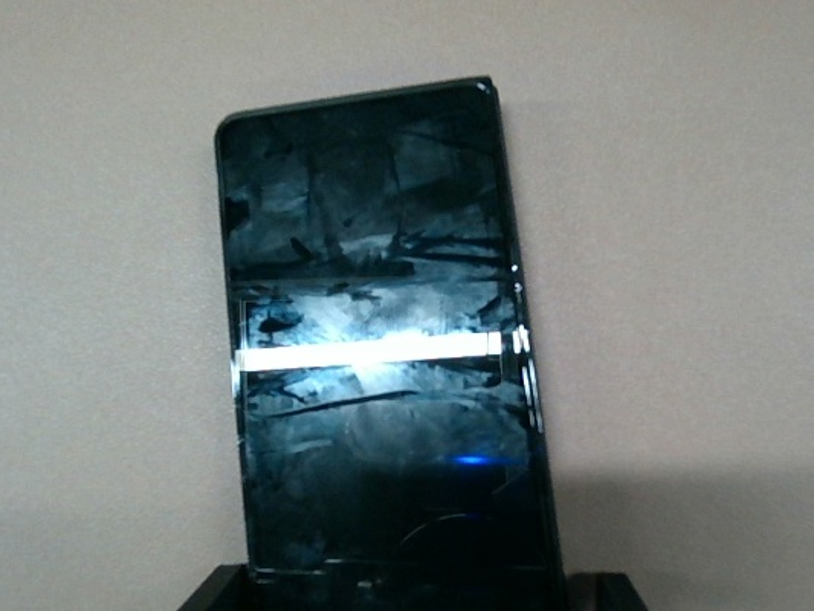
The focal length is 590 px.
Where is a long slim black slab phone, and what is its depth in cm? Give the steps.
Position in the image: (407, 558)
Edge pixels: (240, 439), (537, 403)
Apparent size = sqrt((537 - 240)**2 + (439 - 403)**2) = 299 px
True size ~ 7.0 cm
Depth = focal length * true size / apparent size = 590 * 7.0 / 299 = 13.8 cm
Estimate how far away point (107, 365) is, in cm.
15.5
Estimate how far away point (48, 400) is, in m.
0.154
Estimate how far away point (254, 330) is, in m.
0.141
